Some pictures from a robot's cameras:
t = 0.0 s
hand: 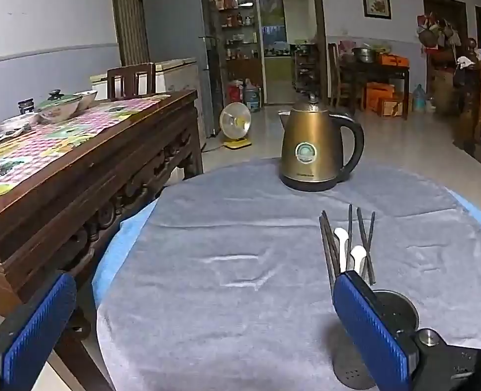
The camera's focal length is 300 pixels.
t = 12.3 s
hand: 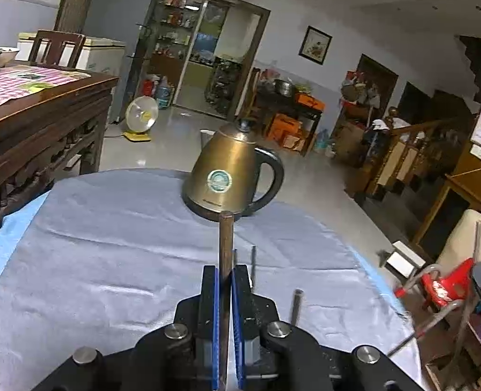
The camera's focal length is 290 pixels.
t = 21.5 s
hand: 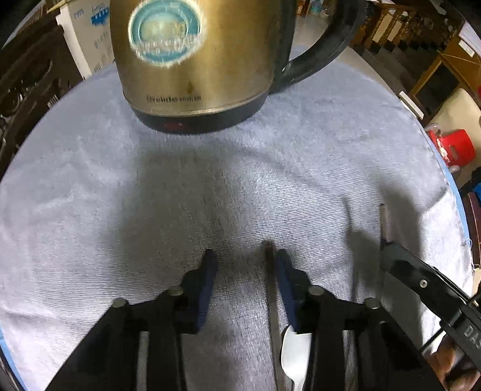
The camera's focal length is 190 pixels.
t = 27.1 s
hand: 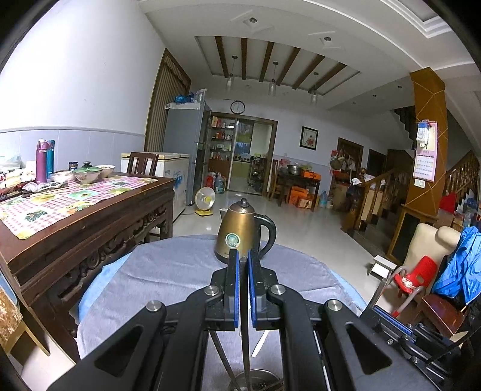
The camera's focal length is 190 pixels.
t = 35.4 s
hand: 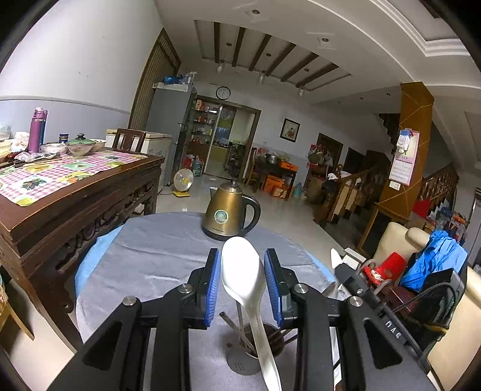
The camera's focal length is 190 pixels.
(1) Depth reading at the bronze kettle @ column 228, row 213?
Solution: 68.7 cm
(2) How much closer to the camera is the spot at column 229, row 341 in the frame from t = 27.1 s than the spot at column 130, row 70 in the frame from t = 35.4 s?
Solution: 115.8 cm
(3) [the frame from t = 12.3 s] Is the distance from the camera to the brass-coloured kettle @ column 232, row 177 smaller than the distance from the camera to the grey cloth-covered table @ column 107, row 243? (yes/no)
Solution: No
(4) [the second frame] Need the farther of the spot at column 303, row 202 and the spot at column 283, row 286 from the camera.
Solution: The spot at column 303, row 202
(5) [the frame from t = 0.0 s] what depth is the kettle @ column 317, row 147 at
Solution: 70.1 cm
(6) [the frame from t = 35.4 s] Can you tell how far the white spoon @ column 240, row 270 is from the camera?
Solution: 12.3 cm
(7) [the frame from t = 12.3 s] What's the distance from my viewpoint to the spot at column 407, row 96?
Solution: 488.1 cm
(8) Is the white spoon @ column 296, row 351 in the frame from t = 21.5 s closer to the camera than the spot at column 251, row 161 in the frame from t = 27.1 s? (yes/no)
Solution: Yes
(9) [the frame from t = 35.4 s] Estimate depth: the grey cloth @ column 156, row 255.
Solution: 50.6 cm
